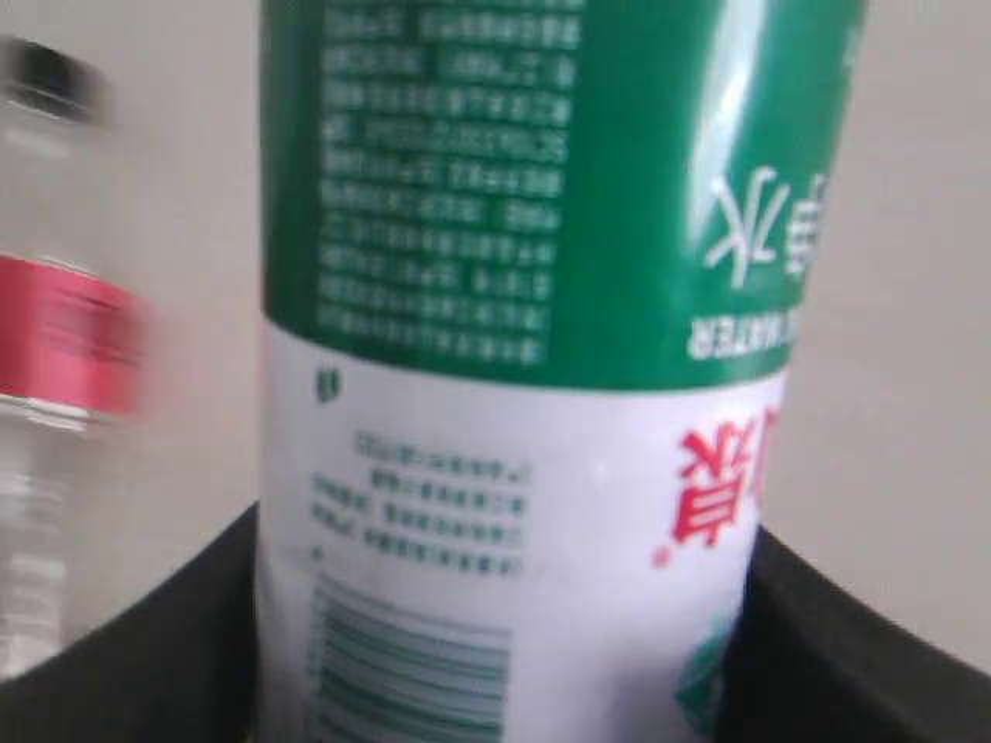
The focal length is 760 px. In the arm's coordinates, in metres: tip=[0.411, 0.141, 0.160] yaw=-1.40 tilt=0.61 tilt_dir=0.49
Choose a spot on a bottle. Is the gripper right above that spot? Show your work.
Bottle: at (67, 333)
Where the gripper would land: (489, 542)
Error right in the image ≈ -0.172 m
Error up in the image ≈ 0.062 m
Image right, in the arm's axes = (cos(yaw), sin(yaw)) = (cos(-1.40), sin(-1.40)) = (0.170, -0.985)
Image up, in the arm's axes = (-sin(yaw), cos(yaw)) = (0.985, 0.170)
Move = error right * image right + error up * image up = -0.172 * (0.170, -0.985) + 0.062 * (0.985, 0.170) = (0.032, 0.180) m
Target = tip + move = (0.411, 0.141) + (0.032, 0.180) = (0.443, 0.321) m
Distance to move = sqrt(0.032^2 + 0.180^2) = 0.183 m
Lined up (within 0.02 m)? 0.183 >= 0.02, so no
